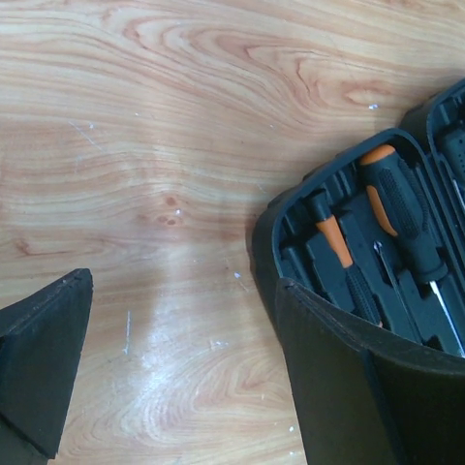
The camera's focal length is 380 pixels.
Depth to the screwdriver near 319,208, please.
8.6 in
How far is the fingertip position from the case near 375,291?
5.7 in
Operator check: the screwdriver near 319,208 left or right of TCP?
Right
